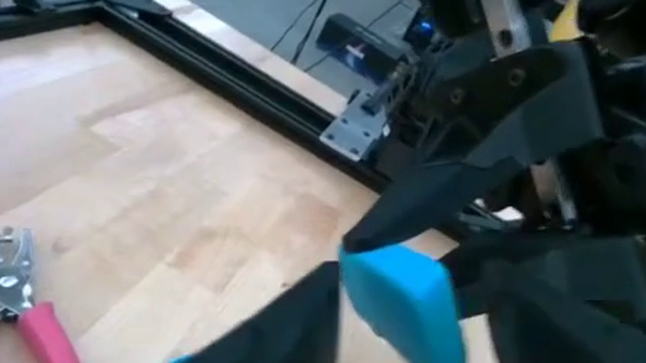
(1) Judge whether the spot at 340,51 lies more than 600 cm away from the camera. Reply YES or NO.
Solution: NO
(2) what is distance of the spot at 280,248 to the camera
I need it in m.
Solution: About 0.40 m.
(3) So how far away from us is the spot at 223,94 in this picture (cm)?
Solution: Somewhere near 54 cm.
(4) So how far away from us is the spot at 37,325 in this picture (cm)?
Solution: Depth: 26 cm.
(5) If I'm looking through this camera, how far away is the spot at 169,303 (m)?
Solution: Roughly 0.32 m.
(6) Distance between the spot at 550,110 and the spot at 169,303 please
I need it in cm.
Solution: roughly 27 cm
